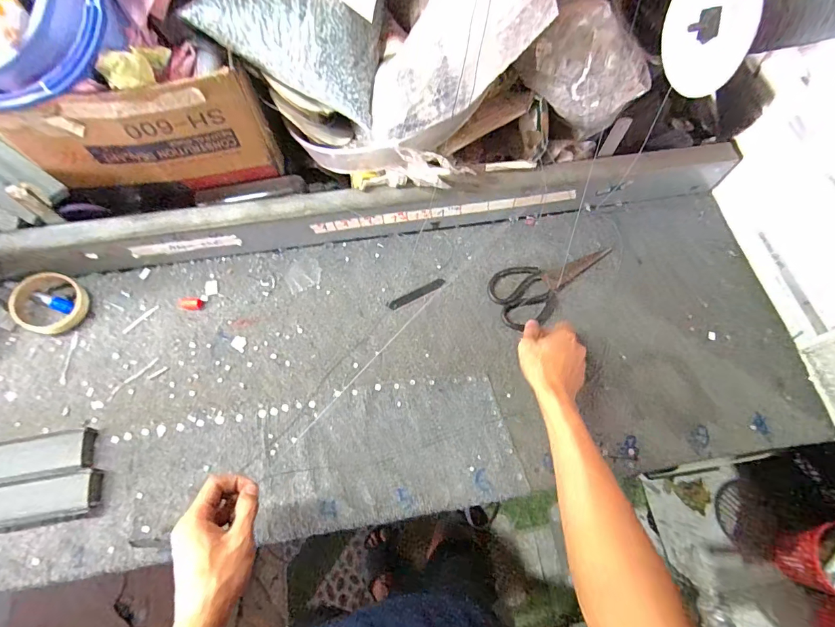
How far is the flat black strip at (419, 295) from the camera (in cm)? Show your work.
Edges: (388, 308), (445, 280)
Real span across the view ≈ 9.8 cm
Span in pixels = sqrt((445 - 388)^2 + (308 - 280)^2) = 64 px
Focal length ≈ 410 px
Distance = focal length * real span / span in pixels = 410 * 9.8 / 64 = 62.8 cm
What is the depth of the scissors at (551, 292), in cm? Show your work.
Edges: (490, 278), (608, 254)
Real span across the view ≈ 18.8 cm
Span in pixels = sqrt((608 - 490)^2 + (278 - 254)^2) = 120 px
Distance = focal length * real span / span in pixels = 410 * 18.8 / 120 = 64.2 cm
